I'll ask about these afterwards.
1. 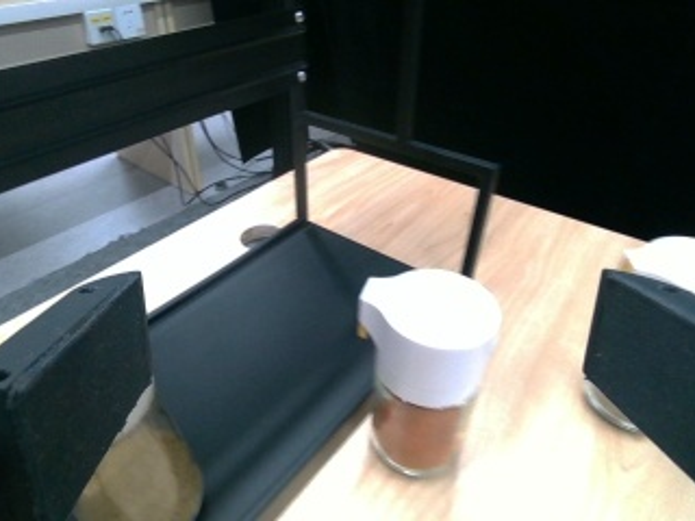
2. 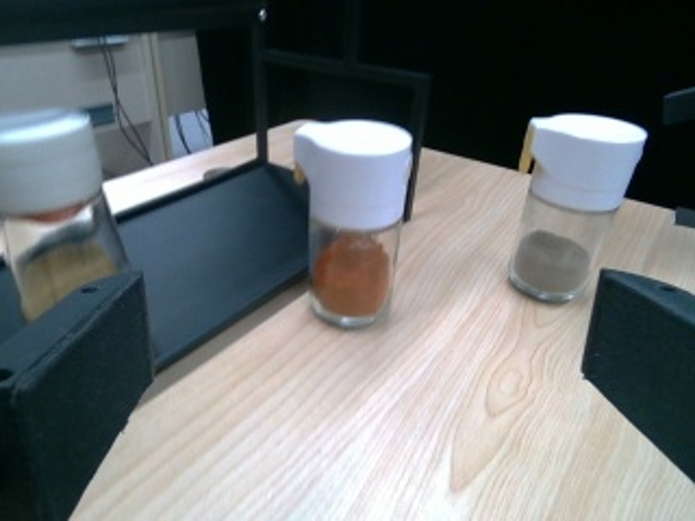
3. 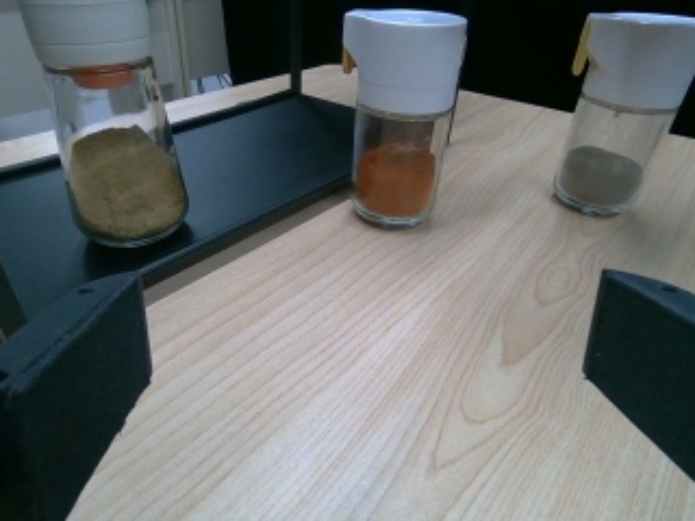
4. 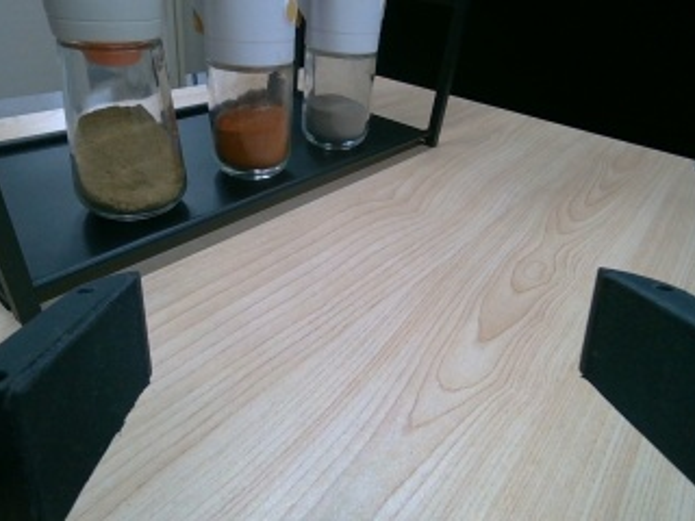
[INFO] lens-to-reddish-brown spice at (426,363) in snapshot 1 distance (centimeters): 23.7
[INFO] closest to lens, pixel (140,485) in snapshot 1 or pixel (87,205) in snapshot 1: pixel (140,485) in snapshot 1
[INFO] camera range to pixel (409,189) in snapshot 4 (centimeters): 40.2
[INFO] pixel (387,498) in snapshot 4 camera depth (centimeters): 17.3
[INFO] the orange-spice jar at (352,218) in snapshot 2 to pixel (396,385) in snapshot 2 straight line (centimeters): 10.7
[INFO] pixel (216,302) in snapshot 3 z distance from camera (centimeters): 25.9
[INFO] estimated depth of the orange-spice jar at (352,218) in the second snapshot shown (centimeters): 28.4
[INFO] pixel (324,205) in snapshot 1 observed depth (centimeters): 59.4
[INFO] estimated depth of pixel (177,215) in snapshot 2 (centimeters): 44.7
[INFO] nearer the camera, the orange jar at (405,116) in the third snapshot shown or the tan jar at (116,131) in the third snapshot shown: tan jar
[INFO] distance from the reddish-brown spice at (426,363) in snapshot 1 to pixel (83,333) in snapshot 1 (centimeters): 19.0
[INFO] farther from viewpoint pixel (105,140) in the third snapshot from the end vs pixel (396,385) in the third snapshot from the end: pixel (105,140) in the third snapshot from the end
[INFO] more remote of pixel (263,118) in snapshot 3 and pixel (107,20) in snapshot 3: pixel (263,118) in snapshot 3
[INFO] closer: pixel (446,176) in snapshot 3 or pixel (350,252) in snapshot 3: pixel (350,252) in snapshot 3
